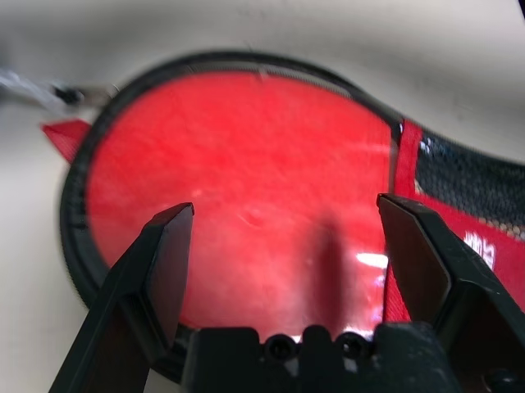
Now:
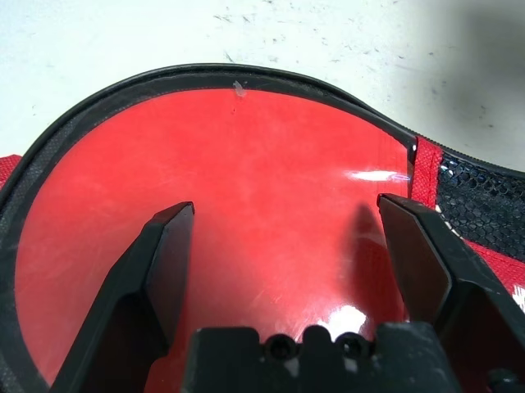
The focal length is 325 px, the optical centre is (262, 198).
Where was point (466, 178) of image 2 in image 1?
[439, 154]
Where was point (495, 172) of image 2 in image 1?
[461, 151]
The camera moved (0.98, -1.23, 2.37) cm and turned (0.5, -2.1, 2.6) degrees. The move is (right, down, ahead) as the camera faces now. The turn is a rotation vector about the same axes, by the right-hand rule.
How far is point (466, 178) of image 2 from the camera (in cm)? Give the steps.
Same point in image 1: (439, 154)
Lens distortion: small
With the camera's turn undone = (439, 154) rotated by (-0.5, 2.1, -2.6) degrees = (452, 148)
Disparity in y = 148 - 178 = -30 px
Pixels from centre = 148 - 198 = -50 px
Depth = (focal length * move down - pixels from centre * move ahead) / disparity = (325 * (-1.23) - (-50) * 2.37) / (-30) = (-399.75 - (-118.5)) / (-30) = -281.25 / (-30) = 9.4 cm
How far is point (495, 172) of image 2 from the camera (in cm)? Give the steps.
Same point in image 1: (461, 151)
Lens distortion: small
With the camera's turn undone = (461, 151) rotated by (-0.5, 2.1, -2.6) degrees = (475, 143)
Disparity in y = 143 - 172 = -29 px
Pixels from centre = 143 - 198 = -55 px
Depth = (focal length * move down - pixels from centre * move ahead) / disparity = (325 * (-1.23) - (-55) * 2.37) / (-29) = (-399.75 - (-130.35)) / (-29) = -269.4 / (-29) = 9.3 cm
